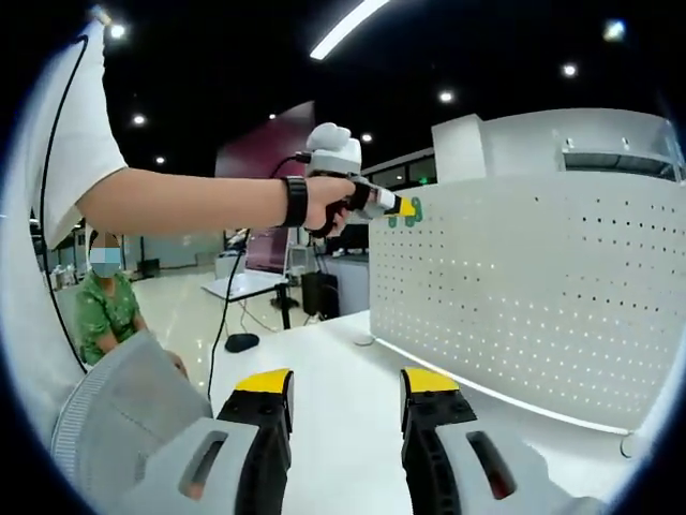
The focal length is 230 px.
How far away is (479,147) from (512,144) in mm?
479

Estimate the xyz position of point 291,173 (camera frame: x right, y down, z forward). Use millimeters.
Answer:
(-188, -310, 704)

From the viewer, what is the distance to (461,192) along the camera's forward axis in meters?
0.34

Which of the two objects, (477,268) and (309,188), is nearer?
(309,188)

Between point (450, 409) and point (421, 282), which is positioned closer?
point (450, 409)

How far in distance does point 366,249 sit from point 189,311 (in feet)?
9.83

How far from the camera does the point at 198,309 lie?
122.44 inches

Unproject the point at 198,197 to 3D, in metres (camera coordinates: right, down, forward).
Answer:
(-0.149, -0.068, 0.186)

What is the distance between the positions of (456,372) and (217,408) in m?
0.45

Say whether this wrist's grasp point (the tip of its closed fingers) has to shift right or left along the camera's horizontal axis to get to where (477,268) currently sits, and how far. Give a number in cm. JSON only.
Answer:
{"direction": "right", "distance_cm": 20.5}

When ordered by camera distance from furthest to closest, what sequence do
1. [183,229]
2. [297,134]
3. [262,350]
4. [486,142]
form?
[486,142] > [297,134] > [262,350] > [183,229]

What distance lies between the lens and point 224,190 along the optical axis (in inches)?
7.91

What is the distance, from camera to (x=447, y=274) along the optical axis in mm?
384

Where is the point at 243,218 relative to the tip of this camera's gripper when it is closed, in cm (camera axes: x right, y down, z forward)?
(-12.0, -10.5, 9.1)

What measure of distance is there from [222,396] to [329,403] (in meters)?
0.20

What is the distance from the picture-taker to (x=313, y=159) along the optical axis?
27.4cm

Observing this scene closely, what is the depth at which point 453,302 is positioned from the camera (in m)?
0.38

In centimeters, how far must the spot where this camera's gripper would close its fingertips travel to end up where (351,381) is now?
32.8

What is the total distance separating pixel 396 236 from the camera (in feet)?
1.60

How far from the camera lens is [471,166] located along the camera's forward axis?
87.12 inches

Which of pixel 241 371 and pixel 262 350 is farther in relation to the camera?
pixel 262 350

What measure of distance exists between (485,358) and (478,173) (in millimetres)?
2557

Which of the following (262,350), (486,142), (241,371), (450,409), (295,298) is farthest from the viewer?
(295,298)

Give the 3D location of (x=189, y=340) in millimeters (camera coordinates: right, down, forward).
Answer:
(-1836, 877, 2072)

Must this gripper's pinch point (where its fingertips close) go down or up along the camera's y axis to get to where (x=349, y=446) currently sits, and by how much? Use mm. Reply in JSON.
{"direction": "down", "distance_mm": 196}

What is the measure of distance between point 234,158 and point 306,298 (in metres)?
2.32

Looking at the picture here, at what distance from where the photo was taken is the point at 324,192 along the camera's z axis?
0.856 ft
